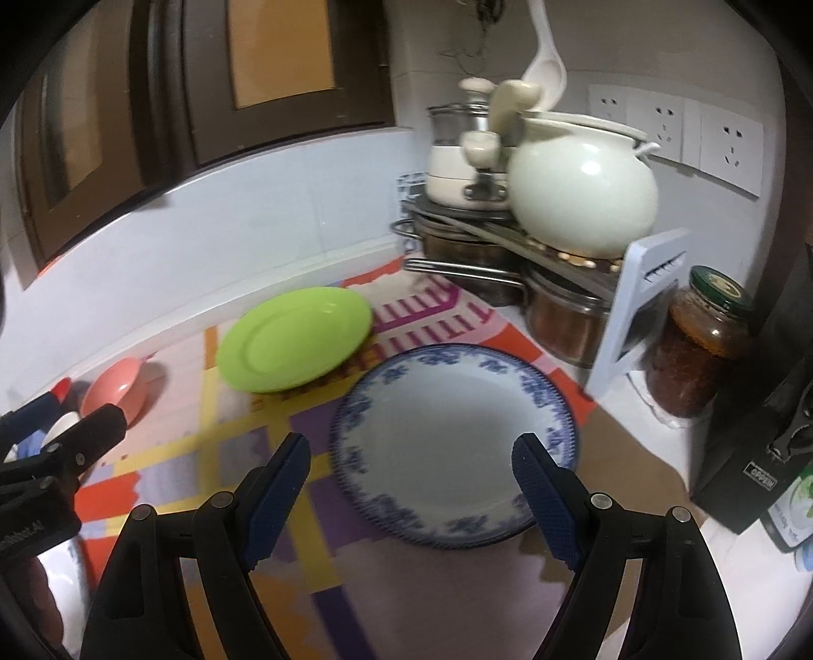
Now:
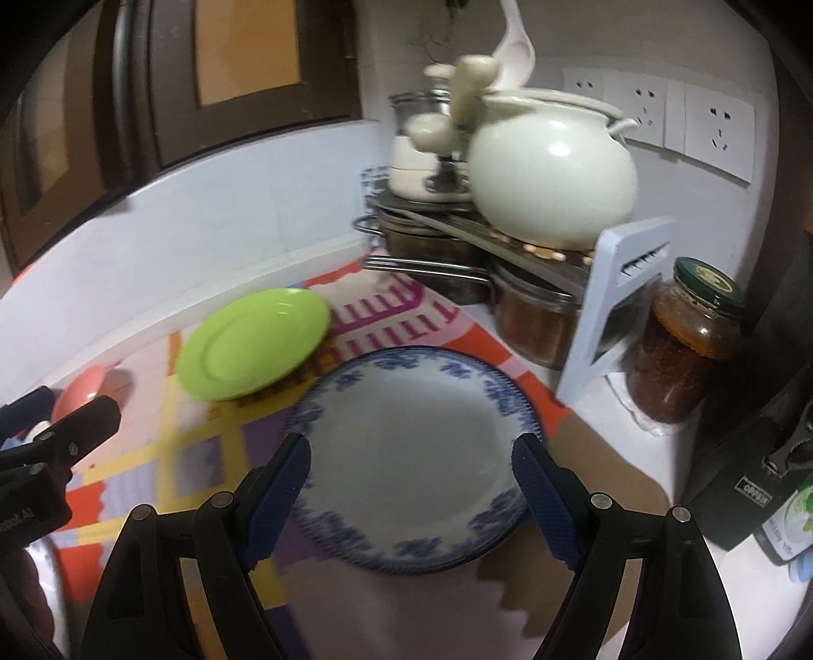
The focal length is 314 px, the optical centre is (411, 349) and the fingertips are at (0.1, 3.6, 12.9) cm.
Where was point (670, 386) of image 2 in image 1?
[686, 383]
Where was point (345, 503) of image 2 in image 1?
[398, 486]
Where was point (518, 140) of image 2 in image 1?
[555, 159]
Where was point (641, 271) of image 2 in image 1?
[660, 278]
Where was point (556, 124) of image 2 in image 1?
[589, 146]
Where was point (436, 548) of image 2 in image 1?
[484, 524]
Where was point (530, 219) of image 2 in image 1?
[564, 230]
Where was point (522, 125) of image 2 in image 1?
[559, 146]
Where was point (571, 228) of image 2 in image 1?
[601, 239]
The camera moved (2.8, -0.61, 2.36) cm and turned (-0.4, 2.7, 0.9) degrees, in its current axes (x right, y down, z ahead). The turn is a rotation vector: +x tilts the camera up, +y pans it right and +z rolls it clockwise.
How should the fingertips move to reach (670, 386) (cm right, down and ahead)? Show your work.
Same point in image 1: (686, 383)
Lens distortion: too large to triangulate
Estimated depth ~ 20.5 cm
Right of the camera ~ 22.8 cm
Down from the camera ~ 3.3 cm
Offset = (right, down, depth) - fingertips = (22.8, 3.3, 20.5) - (0.1, 3.6, 12.9) = (22.7, -0.3, 7.6) cm
Is that point where the fingertips would close? no
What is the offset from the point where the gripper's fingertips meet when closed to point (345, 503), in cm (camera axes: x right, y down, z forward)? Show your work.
Same point in image 1: (398, 486)
Lens distortion: too large to triangulate
Estimated depth ~ 20.6 cm
Right of the camera ~ -4.8 cm
Down from the camera ~ 11.2 cm
Offset = (right, down, depth) - fingertips = (-4.8, 11.2, 20.6) - (0.1, 3.6, 12.9) = (-4.9, 7.6, 7.7) cm
Is that point where the fingertips would close? no
